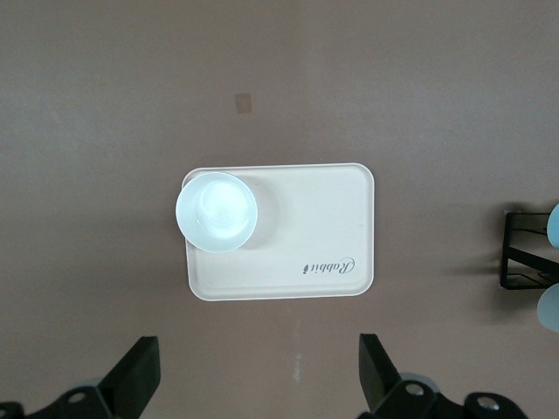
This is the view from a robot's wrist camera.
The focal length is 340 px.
<question>how far away is the bowl at pixel (215, 211) from the camera in this shot
(Unit: inches) Just the number.</question>
<answer>21.0</answer>
<question>Checking: how far is the tray at pixel (323, 226) from my camera right now, in inches? Just the number.</question>
<answer>21.8</answer>
<question>What's the distance from my viewpoint to point (244, 63), in inches? Just the number.</question>
<answer>20.3</answer>
<question>Camera distance of point (245, 375), in inches? Just the number.</question>
<answer>23.3</answer>
<question>Can you tell me whether point (519, 48) or point (356, 387) is closer to the camera?</question>
<answer>point (519, 48)</answer>
<question>What's the distance to point (497, 387) from the camera position, in inches? Just the number.</question>
<answer>23.7</answer>
<question>Point (452, 101): less than 40 in from camera?</question>
<answer>yes</answer>
